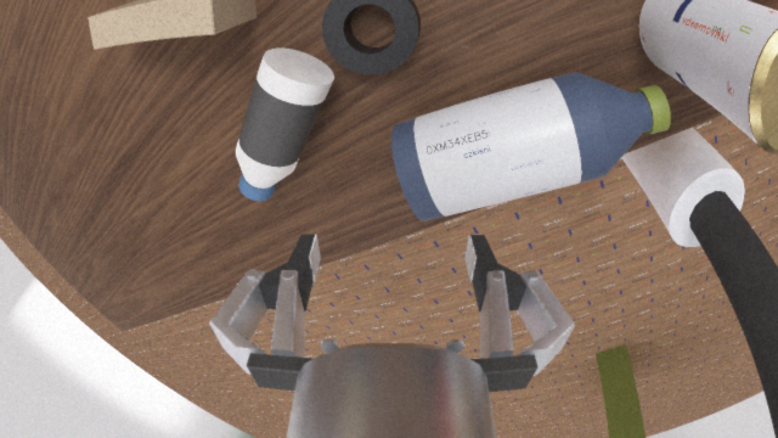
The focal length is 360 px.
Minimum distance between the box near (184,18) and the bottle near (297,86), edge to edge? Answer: 27 millimetres
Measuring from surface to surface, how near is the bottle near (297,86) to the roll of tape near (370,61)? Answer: 11 millimetres
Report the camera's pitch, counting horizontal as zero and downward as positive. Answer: 49 deg
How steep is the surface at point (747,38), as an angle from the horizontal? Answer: 90 deg
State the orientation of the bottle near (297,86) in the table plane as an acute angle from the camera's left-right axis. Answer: 62 deg
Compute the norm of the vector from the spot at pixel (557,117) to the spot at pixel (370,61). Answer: 117 millimetres
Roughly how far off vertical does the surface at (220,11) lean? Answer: 0 deg
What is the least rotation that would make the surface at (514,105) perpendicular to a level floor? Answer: 22 deg
